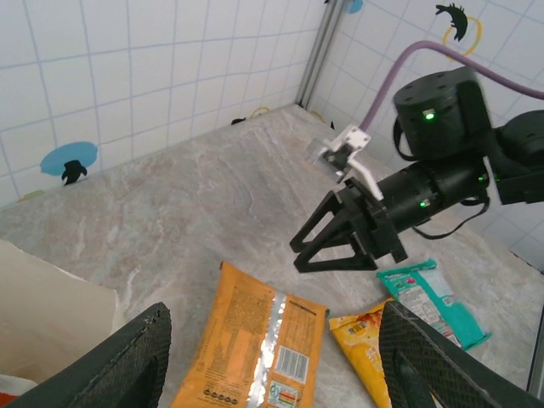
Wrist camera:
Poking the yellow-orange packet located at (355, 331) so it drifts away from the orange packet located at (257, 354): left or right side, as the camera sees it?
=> left
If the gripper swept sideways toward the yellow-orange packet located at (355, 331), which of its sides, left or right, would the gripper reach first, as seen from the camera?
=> left
